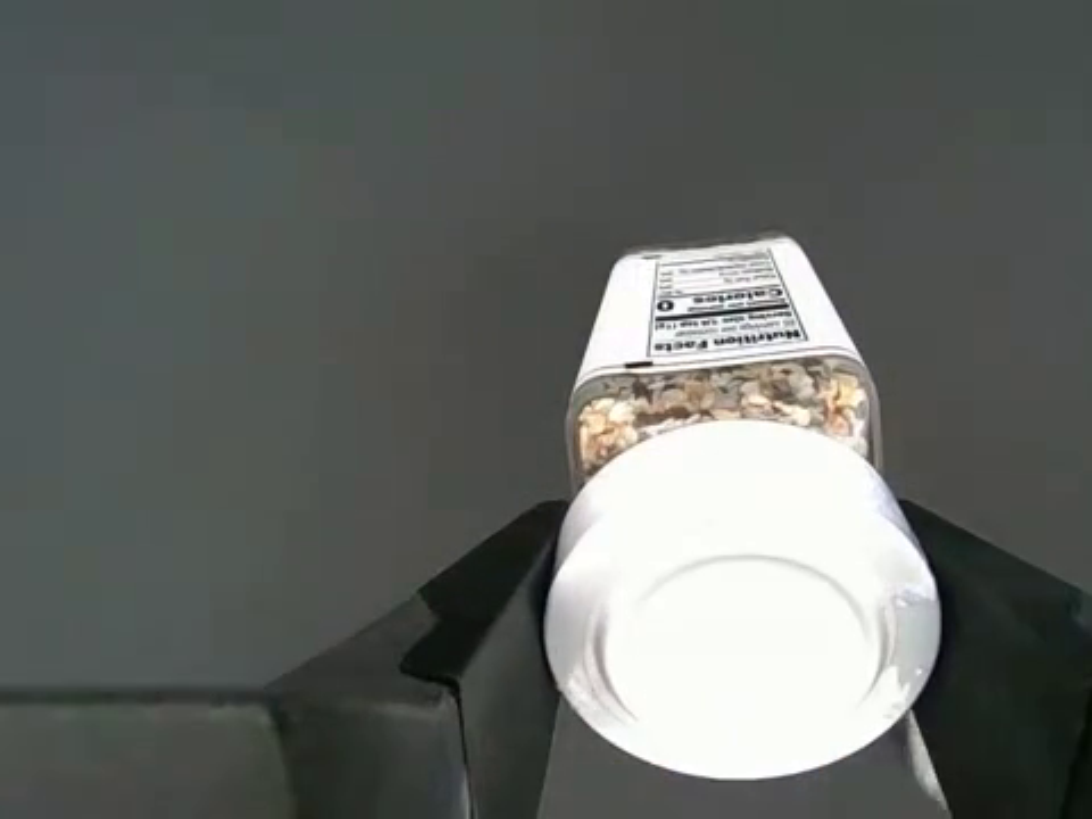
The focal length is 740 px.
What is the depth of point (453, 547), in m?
0.26
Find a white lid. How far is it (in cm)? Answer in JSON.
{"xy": [745, 610], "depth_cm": 7.9}
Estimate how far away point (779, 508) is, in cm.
7.6
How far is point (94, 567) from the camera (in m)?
0.23
